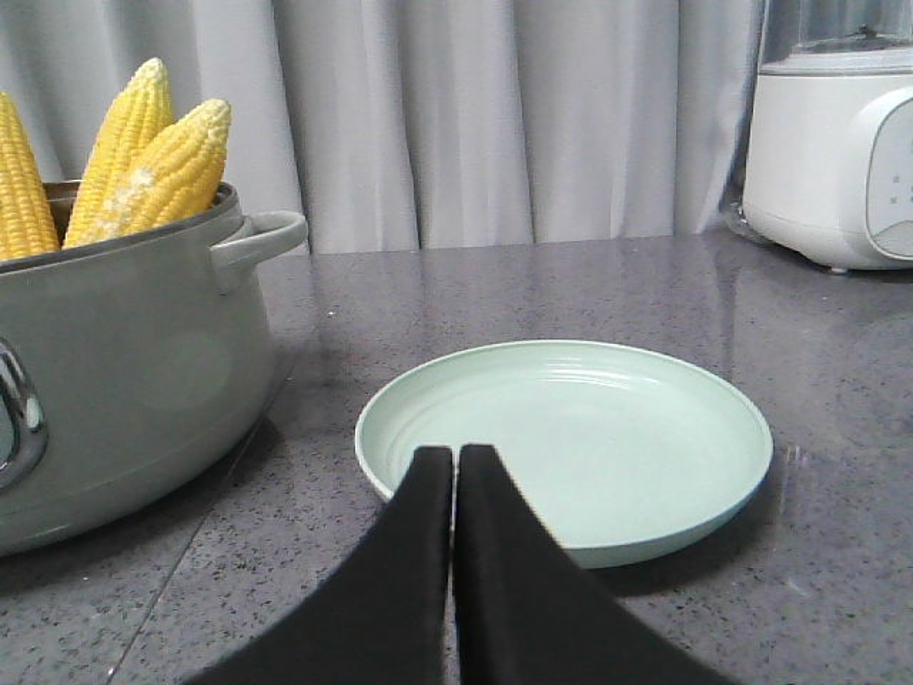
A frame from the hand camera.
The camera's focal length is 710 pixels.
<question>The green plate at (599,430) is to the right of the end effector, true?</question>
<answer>Yes.</answer>
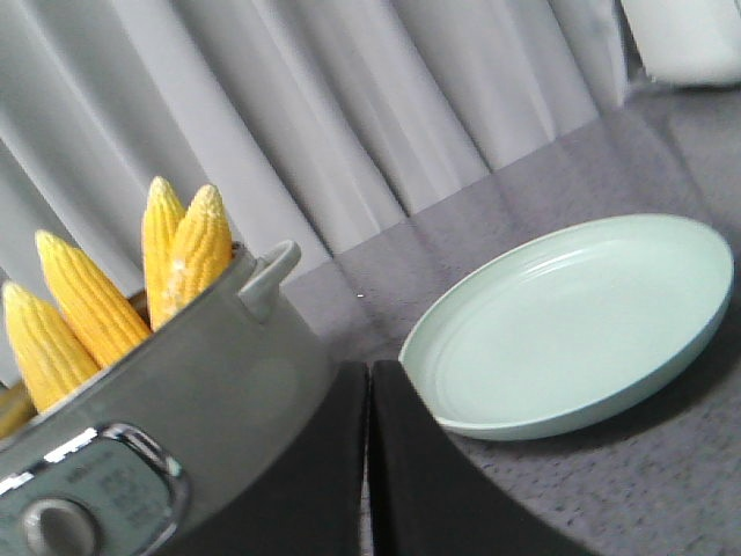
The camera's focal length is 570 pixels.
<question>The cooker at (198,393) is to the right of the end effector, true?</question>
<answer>No.</answer>
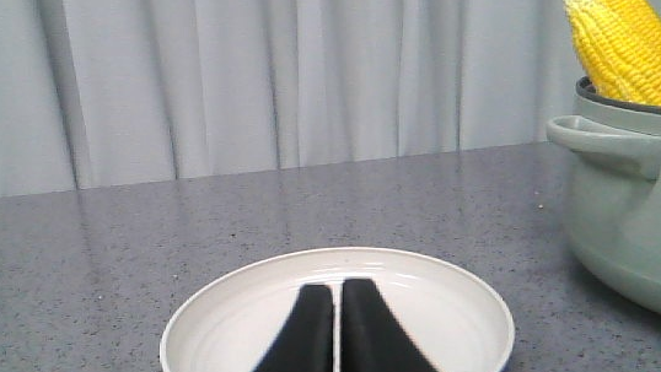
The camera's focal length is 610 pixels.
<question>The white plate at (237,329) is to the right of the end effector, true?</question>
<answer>No.</answer>
